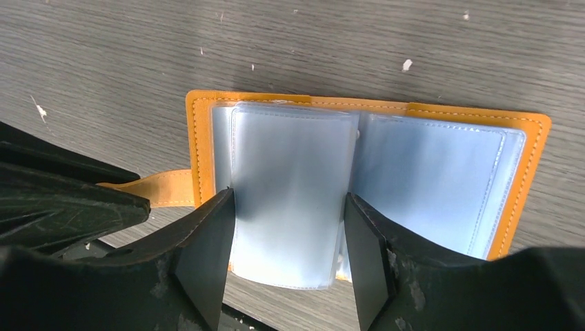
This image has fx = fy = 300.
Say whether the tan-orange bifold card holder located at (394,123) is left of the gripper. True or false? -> False.
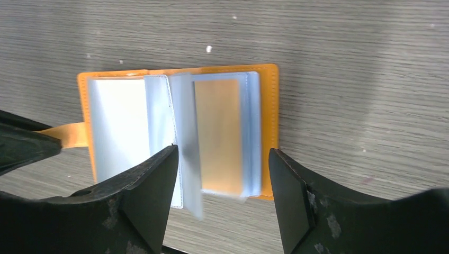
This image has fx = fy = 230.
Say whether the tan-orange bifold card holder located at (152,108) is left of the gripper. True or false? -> True.
